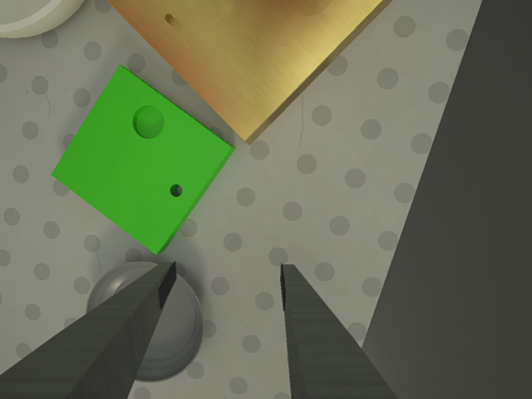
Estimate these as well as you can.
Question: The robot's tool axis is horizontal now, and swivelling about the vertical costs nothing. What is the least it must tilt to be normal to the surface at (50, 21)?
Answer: 9 degrees

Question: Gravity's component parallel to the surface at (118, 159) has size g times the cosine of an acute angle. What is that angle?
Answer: 90 degrees

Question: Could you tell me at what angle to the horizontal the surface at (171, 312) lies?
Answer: 0 degrees

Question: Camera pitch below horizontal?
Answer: 83 degrees

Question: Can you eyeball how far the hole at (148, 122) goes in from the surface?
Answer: 0.2 in

